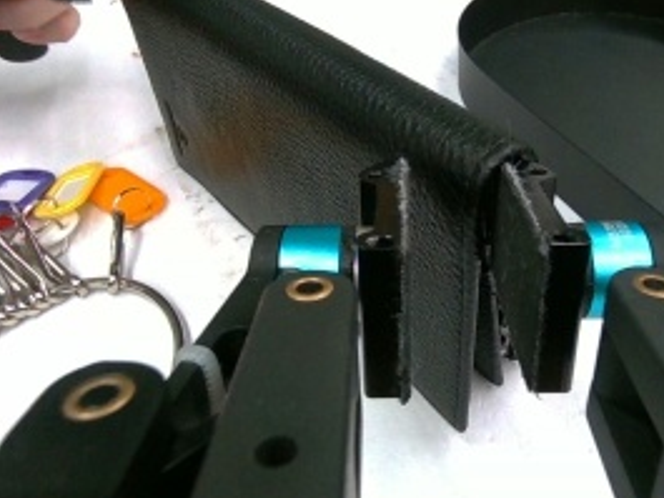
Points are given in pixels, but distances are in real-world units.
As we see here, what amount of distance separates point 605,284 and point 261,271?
0.053 meters

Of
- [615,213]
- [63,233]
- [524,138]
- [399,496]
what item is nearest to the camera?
[399,496]

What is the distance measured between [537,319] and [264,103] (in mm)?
111

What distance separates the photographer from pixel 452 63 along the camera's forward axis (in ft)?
0.972

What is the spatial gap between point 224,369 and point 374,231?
2.9 cm

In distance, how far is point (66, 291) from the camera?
0.713ft

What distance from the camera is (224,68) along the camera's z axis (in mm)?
174

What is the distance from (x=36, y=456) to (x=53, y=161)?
0.865ft

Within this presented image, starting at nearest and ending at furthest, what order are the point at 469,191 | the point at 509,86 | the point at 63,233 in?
1. the point at 469,191
2. the point at 63,233
3. the point at 509,86

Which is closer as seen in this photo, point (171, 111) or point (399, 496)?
point (399, 496)

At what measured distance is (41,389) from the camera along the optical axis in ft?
0.635

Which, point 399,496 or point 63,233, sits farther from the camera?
point 63,233

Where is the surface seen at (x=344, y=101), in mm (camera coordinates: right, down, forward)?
(3, -33, 122)

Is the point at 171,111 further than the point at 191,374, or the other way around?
the point at 171,111

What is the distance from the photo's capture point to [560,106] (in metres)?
0.254

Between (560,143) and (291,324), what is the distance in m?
0.167

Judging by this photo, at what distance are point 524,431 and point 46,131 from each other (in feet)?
0.913

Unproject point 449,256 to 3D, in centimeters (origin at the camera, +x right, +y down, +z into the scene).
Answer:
(2.5, 0.2, 11.3)

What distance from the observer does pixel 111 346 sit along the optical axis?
200 millimetres

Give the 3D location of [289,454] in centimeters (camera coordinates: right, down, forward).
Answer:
(-0.4, 1.9, 5.1)

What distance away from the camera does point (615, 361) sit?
71 millimetres

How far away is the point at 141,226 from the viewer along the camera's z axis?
0.792 feet

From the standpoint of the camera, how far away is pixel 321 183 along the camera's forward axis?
0.515 feet
